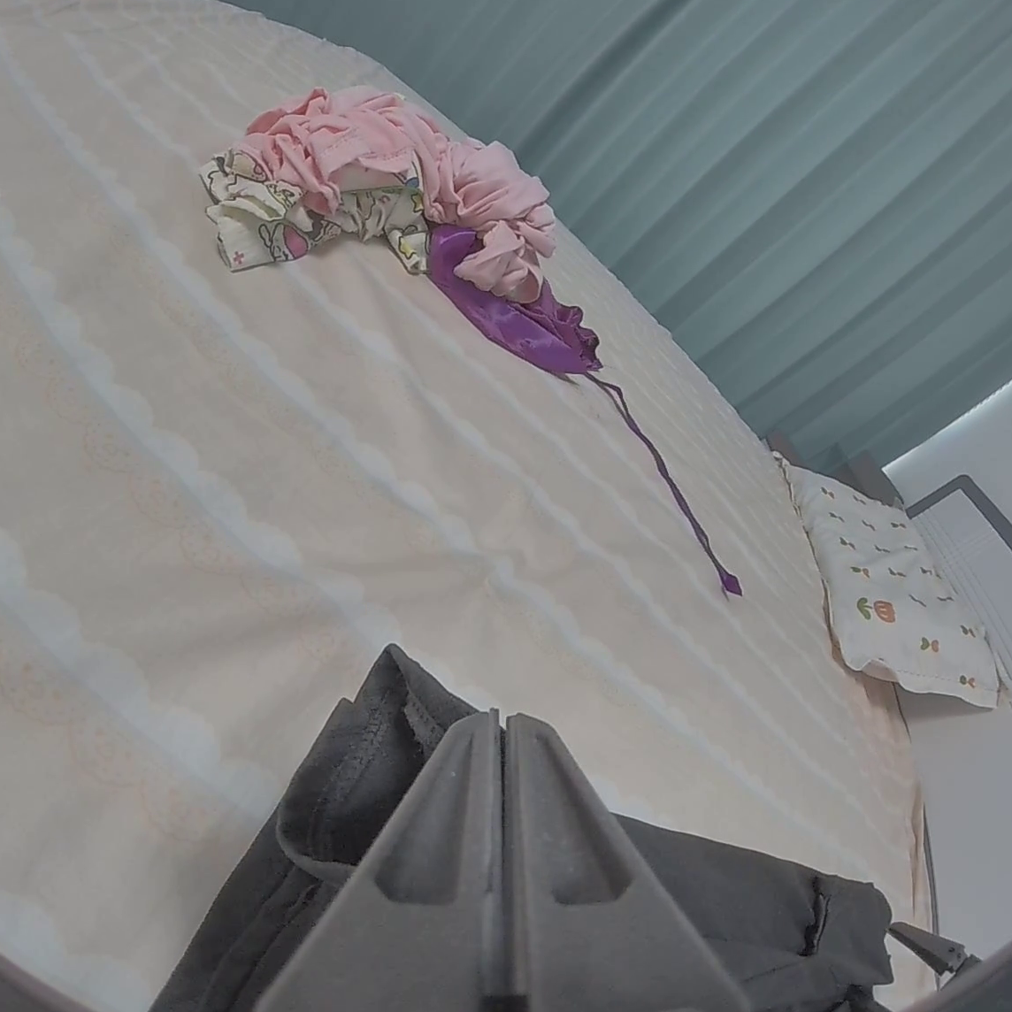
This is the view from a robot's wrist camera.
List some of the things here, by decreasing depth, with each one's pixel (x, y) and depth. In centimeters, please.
1. white patterned pillow: [893, 617]; 64.8 cm
2. purple drawstring bag: [551, 335]; 43.8 cm
3. pink cloth: [303, 145]; 25.5 cm
4. white floral cloth: [259, 220]; 23.9 cm

